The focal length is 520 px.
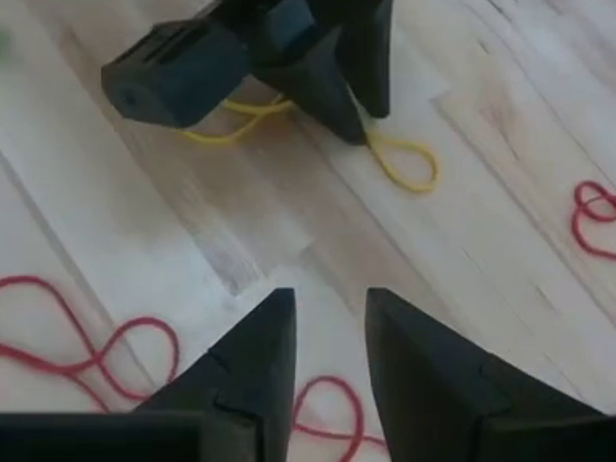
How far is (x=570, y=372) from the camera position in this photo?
10.13 inches

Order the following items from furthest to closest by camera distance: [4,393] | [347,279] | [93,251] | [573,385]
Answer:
[573,385] > [347,279] > [93,251] > [4,393]

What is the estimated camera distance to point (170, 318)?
0.666 ft

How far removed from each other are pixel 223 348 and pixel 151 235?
0.147 metres

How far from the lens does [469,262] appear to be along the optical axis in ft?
0.855

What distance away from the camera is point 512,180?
29.0 centimetres

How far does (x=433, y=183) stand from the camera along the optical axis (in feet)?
0.886

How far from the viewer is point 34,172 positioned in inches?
8.06

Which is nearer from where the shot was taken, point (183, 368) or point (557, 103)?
point (183, 368)

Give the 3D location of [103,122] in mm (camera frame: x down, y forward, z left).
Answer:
(-47, 222, 90)

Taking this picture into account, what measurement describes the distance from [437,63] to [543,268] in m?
0.129

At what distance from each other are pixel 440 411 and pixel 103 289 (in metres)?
0.161

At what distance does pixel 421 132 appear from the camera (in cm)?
28.0

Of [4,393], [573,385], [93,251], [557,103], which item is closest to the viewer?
[4,393]

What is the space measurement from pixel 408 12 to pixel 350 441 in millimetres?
241

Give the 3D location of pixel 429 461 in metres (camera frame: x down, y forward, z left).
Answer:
(0.032, 0.075, -0.017)

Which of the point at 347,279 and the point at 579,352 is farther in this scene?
the point at 579,352

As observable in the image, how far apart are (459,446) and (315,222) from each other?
0.178m

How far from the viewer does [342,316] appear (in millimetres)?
228

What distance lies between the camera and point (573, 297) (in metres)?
0.274

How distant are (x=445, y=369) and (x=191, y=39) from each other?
0.493 ft

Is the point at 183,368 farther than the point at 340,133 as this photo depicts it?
No

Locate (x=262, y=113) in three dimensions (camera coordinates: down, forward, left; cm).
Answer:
(-5.7, 25.0, 2.2)
